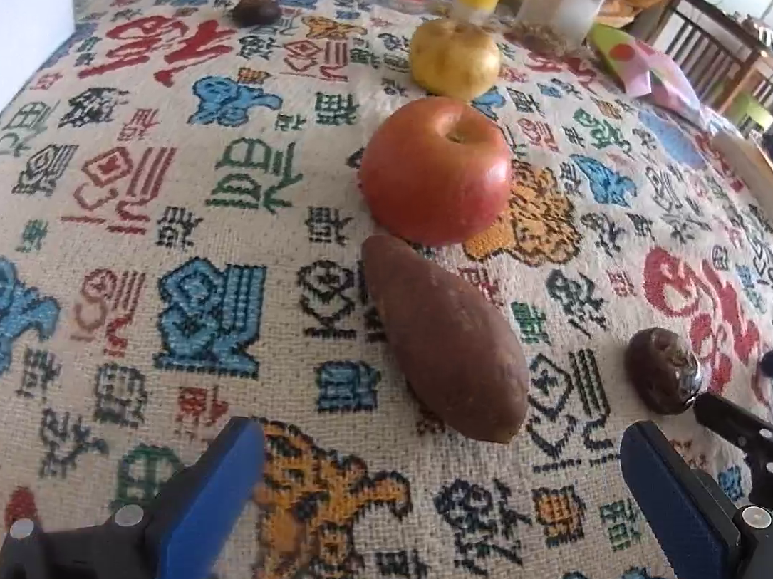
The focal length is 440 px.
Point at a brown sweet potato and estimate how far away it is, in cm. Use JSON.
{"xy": [444, 347], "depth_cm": 13.4}
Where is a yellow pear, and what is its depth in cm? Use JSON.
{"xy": [455, 59], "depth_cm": 26.1}
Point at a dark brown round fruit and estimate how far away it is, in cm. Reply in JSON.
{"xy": [665, 371], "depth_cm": 18.3}
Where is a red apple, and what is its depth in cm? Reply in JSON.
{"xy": [437, 171], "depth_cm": 16.8}
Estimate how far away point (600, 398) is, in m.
0.186
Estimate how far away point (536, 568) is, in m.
0.133
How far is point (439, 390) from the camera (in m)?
0.135
